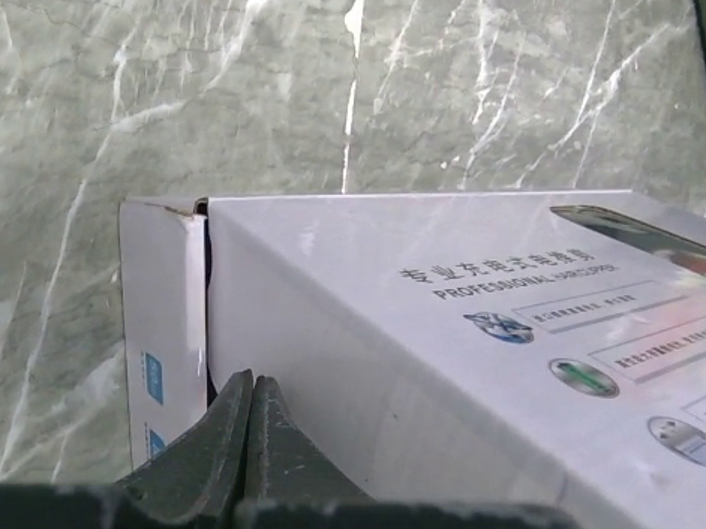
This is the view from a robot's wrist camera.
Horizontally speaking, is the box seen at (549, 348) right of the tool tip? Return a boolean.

True

